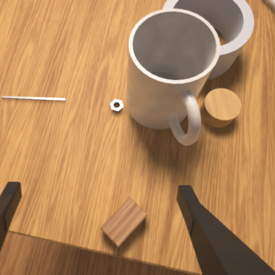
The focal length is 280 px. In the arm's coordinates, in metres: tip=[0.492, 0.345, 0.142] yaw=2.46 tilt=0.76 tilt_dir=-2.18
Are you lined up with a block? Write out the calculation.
Block: at (124, 221)
Spot straight below the gripper: (106, 210)
Offset right in the image ≈ 0.017 m
Offset up in the image ≈ -0.012 m
Image right, in the arm's axes = (cos(yaw), sin(yaw)) = (cos(2.46), sin(2.46)) = (-0.777, 0.630)
Image up, in the arm's axes = (-sin(yaw), cos(yaw)) = (-0.630, -0.777)
Move = offset right · image right + offset up · image up = 0.017 · (-0.777, 0.630) + (-0.012) · (-0.630, -0.777) = (-0.006, 0.020) m
New position = tip + move = (0.492, 0.345) + (-0.006, 0.020) = (0.486, 0.365) m
Length of the move = √((-0.006)² + 0.020²) = 0.021 m
Lined up (within 0.02 m)? 0.021 ≥ 0.02, so no
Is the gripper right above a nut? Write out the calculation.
Nut: at (116, 102)
Spot straight below the gripper: (106, 210)
Offset right in the image ≈ 0.010 m
Offset up in the image ≈ 0.120 m
Image right, in the arm's axes = (cos(yaw), sin(yaw)) = (cos(2.46), sin(2.46)) = (-0.777, 0.630)
Image up, in the arm's axes = (-sin(yaw), cos(yaw)) = (-0.630, -0.777)
Move = offset right · image right + offset up · image up = 0.010 · (-0.777, 0.630) + 0.120 · (-0.630, -0.777) = (-0.083, -0.087) m
New position = tip + move = (0.492, 0.345) + (-0.083, -0.087) = (0.409, 0.258) m
Length of the move = √((-0.083)² + (-0.087)²) = 0.120 m
Lined up (within 0.02 m)? 0.120 ≥ 0.02, so no
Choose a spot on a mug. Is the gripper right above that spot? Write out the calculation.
Mug: at (172, 58)
Spot straight below the gripper: (106, 210)
Offset right in the image ≈ 0.070 m
Offset up in the image ≈ 0.158 m
Image right, in the arm's axes = (cos(yaw), sin(yaw)) = (cos(2.46), sin(2.46)) = (-0.777, 0.630)
Image up, in the arm's axes = (-sin(yaw), cos(yaw)) = (-0.630, -0.777)
Move = offset right · image right + offset up · image up = 0.070 · (-0.777, 0.630) + 0.158 · (-0.630, -0.777) = (-0.154, -0.079) m
New position = tip + move = (0.492, 0.345) + (-0.154, -0.079) = (0.338, 0.266) m
Length of the move = √((-0.154)² + (-0.079)²) = 0.173 m
Lined up (within 0.02 m)? 0.173 ≥ 0.02, so no
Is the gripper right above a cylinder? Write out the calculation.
Cylinder: at (220, 108)
Spot straight below the gripper: (106, 210)
Offset right in the image ≈ 0.119 m
Offset up in the image ≈ 0.106 m
Image right, in the arm's axes = (cos(yaw), sin(yaw)) = (cos(2.46), sin(2.46)) = (-0.777, 0.630)
Image up, in the arm's axes = (-sin(yaw), cos(yaw)) = (-0.630, -0.777)
Move = offset right · image right + offset up · image up = 0.119 · (-0.777, 0.630) + 0.106 · (-0.630, -0.777) = (-0.159, -0.007) m
New position = tip + move = (0.492, 0.345) + (-0.159, -0.007) = (0.333, 0.338) m
Length of the move = √((-0.159)² + (-0.007)²) = 0.159 m
Lined up (within 0.02 m)? 0.159 ≥ 0.02, so no
